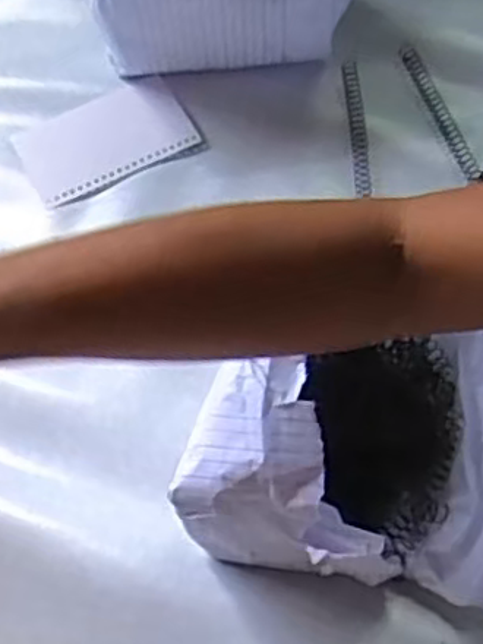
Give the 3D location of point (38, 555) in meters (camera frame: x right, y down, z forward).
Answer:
(-0.115, 0.133, 0.509)

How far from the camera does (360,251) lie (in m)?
0.342

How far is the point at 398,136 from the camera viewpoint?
69.7 cm

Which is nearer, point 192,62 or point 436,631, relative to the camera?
point 436,631

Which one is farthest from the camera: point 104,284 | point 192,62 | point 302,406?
point 192,62

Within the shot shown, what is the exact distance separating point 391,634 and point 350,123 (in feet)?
1.291

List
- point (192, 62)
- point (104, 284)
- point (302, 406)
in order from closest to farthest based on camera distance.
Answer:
1. point (104, 284)
2. point (302, 406)
3. point (192, 62)

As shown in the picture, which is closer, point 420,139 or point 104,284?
point 104,284

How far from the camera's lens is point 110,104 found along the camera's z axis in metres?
0.700

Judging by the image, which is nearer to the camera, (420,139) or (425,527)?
(425,527)

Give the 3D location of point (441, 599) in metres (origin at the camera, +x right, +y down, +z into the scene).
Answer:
(0.111, 0.154, 0.479)

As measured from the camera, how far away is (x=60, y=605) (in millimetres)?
493

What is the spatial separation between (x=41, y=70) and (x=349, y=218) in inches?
18.54

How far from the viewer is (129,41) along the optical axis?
0.661 metres

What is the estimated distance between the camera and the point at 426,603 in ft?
1.570

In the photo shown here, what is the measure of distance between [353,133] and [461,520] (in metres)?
0.330

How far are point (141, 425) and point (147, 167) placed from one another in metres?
0.220

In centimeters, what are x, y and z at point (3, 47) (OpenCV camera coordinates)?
(-19.6, -22.8, 72.9)

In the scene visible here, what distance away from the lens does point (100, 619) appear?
1.592ft

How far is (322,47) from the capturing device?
2.283 feet

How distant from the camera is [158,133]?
0.691 metres

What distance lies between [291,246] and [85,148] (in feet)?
1.329

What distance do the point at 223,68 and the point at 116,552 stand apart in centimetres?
39.5
